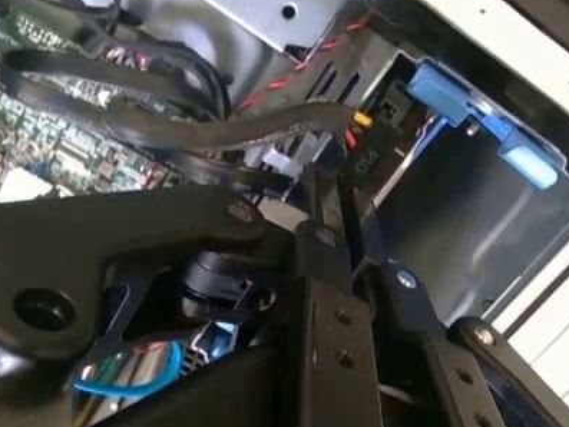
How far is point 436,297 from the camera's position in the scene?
0.204 meters

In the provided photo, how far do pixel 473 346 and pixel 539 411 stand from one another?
0.055 ft

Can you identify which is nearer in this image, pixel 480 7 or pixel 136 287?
pixel 136 287

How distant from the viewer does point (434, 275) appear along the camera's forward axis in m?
0.213

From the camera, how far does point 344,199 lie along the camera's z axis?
0.511 feet

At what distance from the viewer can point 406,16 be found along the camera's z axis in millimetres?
151

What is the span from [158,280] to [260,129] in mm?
51

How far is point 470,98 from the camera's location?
0.153m

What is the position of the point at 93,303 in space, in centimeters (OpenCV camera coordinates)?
(-2.5, 1.2, 7.6)

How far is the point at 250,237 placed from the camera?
0.109m

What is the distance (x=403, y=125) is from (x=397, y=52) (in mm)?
20

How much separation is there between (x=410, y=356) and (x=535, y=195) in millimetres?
105

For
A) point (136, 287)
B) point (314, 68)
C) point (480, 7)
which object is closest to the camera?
point (136, 287)

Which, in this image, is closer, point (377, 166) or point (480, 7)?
point (480, 7)

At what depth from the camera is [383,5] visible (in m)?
0.153

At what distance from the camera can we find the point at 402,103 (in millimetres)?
156

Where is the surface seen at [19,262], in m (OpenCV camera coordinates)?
(-0.035, 0.007, 0.076)

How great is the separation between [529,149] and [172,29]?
195 millimetres

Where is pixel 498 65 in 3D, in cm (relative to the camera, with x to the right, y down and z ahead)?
(5.5, -3.8, 14.4)

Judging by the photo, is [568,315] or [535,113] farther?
[568,315]

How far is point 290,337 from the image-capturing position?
9.2 cm

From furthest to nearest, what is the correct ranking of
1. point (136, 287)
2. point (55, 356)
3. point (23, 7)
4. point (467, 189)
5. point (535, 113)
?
point (23, 7) → point (467, 189) → point (535, 113) → point (136, 287) → point (55, 356)

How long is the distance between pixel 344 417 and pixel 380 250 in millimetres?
67
